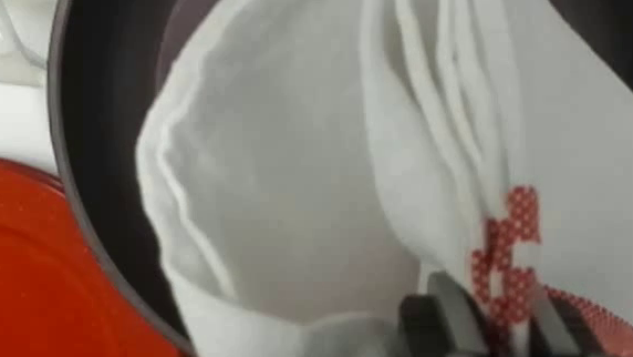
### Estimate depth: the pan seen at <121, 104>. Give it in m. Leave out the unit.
0.452

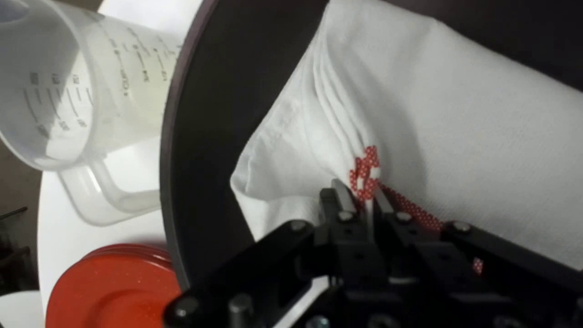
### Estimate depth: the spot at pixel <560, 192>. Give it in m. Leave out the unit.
0.141

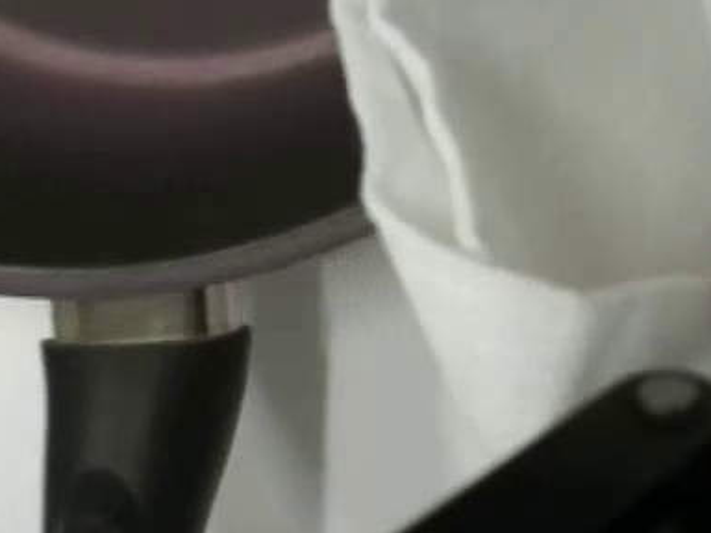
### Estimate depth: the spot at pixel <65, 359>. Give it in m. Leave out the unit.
0.291

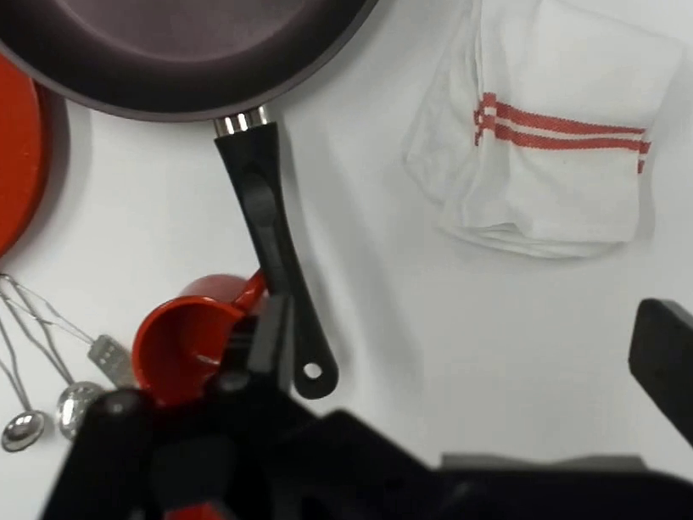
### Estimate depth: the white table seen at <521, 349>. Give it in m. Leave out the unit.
0.495

